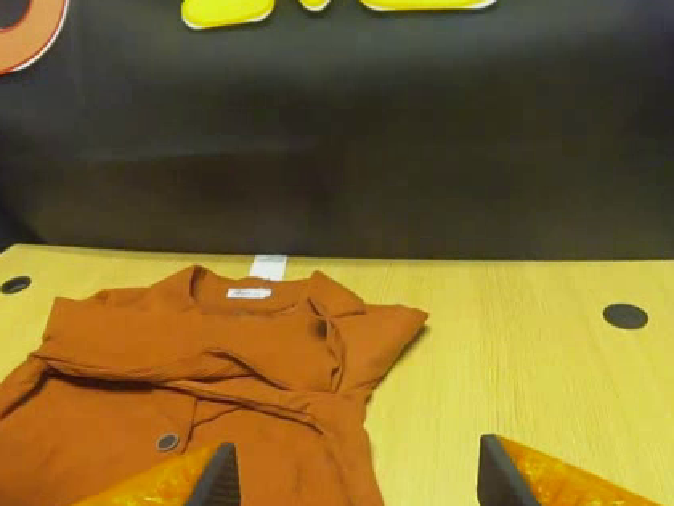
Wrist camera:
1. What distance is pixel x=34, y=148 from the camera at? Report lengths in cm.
65.1 cm
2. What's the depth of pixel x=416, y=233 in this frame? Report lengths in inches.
25.6 in
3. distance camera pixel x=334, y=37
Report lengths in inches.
19.9 in
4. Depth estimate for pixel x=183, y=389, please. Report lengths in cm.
43.7 cm
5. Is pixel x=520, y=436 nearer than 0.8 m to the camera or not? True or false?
True
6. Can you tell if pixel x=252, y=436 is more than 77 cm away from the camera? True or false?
False
